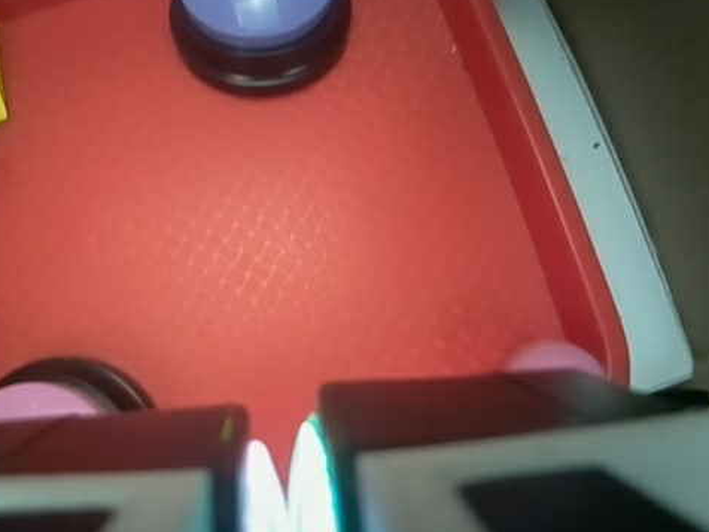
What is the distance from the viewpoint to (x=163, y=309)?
210 mm

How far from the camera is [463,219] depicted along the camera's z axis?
0.754ft

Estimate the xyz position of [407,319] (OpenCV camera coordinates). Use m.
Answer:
(0.023, 0.023, 0.218)

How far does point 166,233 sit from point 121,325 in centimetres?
4.6

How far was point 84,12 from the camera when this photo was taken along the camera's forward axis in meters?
0.24

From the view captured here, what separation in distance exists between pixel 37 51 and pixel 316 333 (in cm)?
20.4

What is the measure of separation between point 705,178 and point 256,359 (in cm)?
20.3

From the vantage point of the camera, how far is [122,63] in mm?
231

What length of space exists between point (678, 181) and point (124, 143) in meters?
0.25

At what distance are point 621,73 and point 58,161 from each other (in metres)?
0.27

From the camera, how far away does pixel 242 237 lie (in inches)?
8.67

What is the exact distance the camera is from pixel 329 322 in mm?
215

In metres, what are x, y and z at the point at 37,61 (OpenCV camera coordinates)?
(-0.161, -0.106, 0.229)

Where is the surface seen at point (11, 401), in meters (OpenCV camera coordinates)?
(-0.130, 0.052, 0.168)

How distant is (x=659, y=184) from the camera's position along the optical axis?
9.17 inches

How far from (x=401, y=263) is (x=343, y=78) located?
9.6 cm

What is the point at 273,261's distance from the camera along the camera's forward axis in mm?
219

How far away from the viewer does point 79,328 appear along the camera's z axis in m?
0.20
